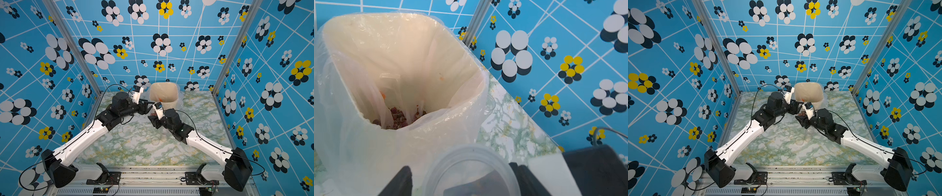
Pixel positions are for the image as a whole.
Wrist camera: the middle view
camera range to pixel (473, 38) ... 85 cm.
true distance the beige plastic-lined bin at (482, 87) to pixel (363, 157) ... 18 cm.
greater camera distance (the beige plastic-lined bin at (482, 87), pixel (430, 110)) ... Pixel (430, 110).
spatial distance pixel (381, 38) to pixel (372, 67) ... 6 cm.
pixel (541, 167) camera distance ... 10 cm.
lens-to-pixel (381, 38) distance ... 28 cm.
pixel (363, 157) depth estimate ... 17 cm.
